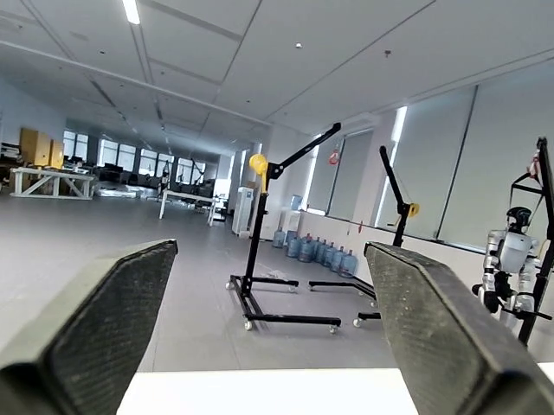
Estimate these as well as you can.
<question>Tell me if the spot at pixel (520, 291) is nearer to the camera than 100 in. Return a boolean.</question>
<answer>True</answer>
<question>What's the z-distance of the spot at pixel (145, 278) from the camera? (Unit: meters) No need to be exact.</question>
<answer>Maybe 0.08 m.</answer>
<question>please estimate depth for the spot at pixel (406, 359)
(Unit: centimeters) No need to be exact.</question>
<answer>The depth is 8 cm.</answer>
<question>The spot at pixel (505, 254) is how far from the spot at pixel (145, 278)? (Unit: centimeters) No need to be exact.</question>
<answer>I get 208 cm.</answer>
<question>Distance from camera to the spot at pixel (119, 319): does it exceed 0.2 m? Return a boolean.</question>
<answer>False</answer>
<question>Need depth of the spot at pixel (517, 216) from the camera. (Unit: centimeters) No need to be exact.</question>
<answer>158 cm or so.</answer>
